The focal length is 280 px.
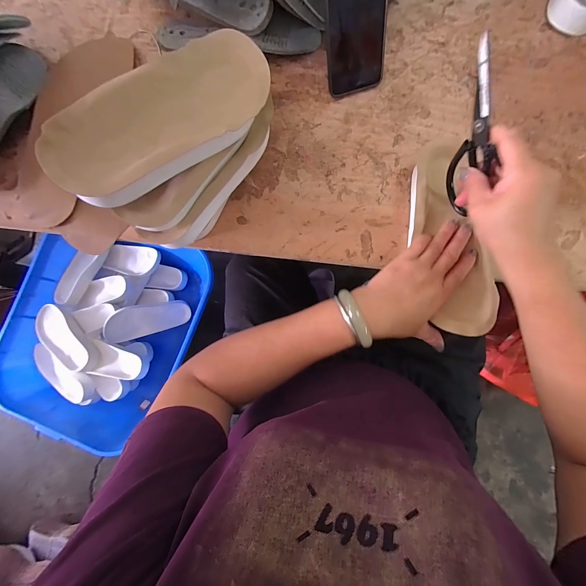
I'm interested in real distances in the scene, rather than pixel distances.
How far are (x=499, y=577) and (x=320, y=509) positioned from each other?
0.335 ft

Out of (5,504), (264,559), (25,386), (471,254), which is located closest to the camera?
(264,559)

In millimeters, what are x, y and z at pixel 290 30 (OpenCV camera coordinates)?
(-3, -372, 397)

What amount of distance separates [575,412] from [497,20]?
0.55 m

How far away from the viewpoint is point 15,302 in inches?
31.44

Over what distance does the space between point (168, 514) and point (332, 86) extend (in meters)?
0.51

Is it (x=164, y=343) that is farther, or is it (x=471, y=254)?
(x=164, y=343)

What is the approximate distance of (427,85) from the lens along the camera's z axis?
409 millimetres

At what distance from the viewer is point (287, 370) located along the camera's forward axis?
0.32m

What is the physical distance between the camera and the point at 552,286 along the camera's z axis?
0.862ft

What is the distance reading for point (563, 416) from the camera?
0.912 feet

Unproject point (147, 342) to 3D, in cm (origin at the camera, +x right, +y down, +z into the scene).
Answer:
(-45.2, 15.3, 86.9)

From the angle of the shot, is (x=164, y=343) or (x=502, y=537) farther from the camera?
(x=164, y=343)

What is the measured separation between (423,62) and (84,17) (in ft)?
1.75

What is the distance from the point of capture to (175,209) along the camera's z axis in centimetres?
29.7

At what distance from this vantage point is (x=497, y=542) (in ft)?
0.56

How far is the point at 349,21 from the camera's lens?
1.134 feet

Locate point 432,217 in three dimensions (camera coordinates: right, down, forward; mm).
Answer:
(181, -98, 365)

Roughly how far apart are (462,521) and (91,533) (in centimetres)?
23.9

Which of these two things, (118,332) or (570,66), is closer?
(570,66)

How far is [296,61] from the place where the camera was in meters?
0.42

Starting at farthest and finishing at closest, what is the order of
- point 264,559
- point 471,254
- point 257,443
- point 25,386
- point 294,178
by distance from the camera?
1. point 25,386
2. point 294,178
3. point 471,254
4. point 257,443
5. point 264,559

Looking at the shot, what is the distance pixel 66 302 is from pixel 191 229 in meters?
0.76
